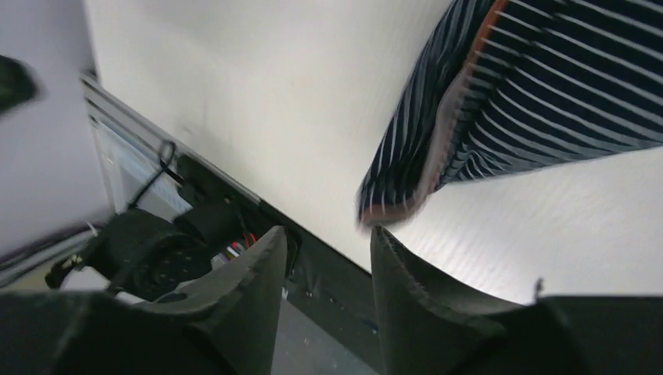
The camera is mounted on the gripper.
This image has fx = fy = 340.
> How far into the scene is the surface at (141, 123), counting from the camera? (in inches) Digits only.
18.0
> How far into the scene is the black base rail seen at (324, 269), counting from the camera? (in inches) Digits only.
14.7
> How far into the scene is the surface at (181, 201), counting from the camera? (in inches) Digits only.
19.0
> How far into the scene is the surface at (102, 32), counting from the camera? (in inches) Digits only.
16.4
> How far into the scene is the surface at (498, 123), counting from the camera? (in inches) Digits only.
7.4
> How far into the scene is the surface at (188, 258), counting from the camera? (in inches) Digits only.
14.6
